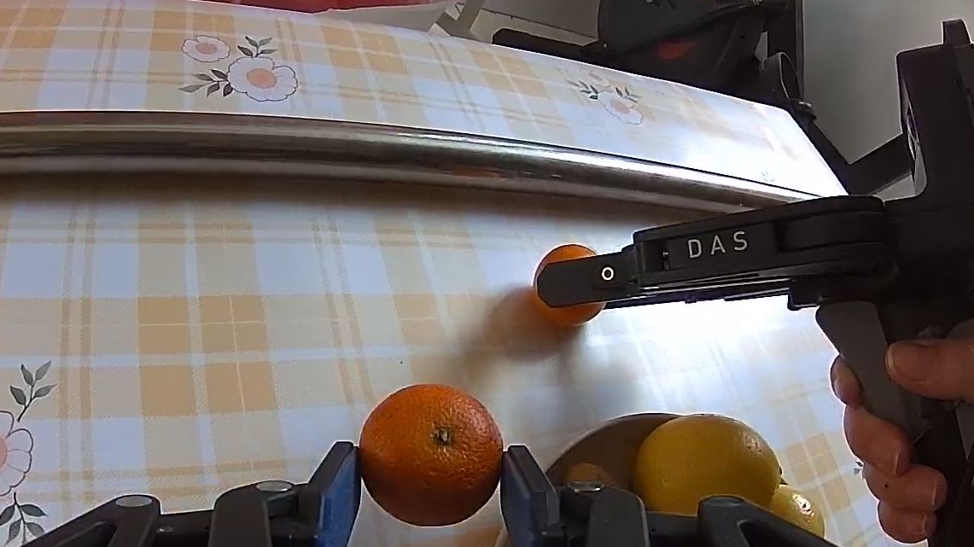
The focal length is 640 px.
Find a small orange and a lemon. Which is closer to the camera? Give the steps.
Small orange: pixel (431, 447), depth ~ 14.1 cm
Lemon: pixel (692, 459), depth ~ 21.9 cm
Depths: 14.1 < 21.9
Closer: small orange
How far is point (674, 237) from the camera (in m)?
0.197
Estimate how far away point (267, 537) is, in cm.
8.5
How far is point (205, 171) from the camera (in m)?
0.255
